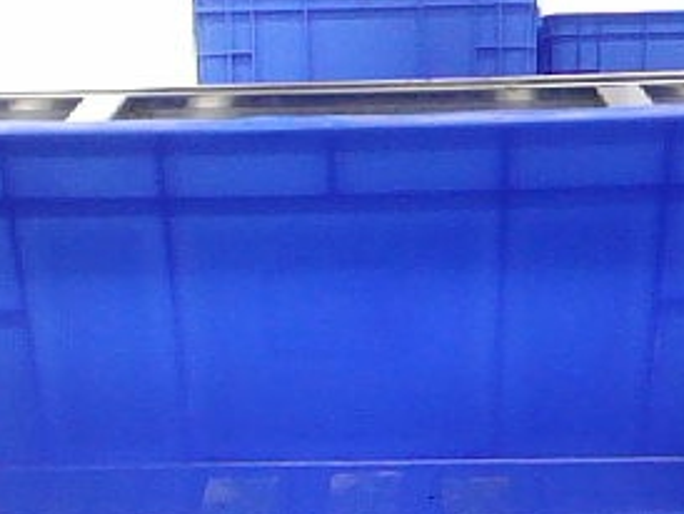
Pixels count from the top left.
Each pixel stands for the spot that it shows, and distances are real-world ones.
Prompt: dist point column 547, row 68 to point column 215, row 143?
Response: Looks like 145.2 cm.

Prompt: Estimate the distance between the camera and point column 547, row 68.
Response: I'd say 188.4 cm.

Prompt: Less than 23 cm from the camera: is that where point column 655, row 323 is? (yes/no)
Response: no

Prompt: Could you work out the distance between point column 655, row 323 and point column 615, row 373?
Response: Roughly 2.8 cm in a straight line.

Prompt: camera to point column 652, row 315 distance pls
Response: Estimated at 51.9 cm.

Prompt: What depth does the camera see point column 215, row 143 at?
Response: Approximately 49.8 cm.

